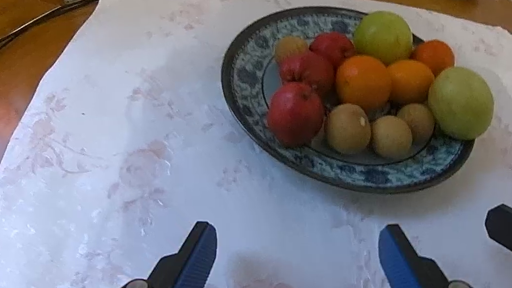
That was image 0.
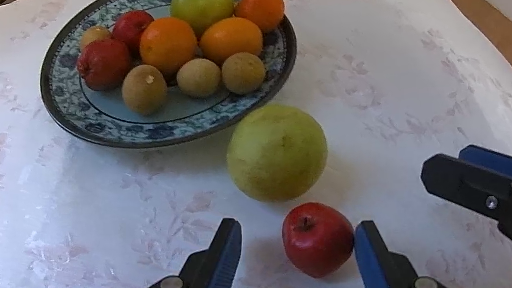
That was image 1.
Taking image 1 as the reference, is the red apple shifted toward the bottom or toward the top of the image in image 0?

toward the top

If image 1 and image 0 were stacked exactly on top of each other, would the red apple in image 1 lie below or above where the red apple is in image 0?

below

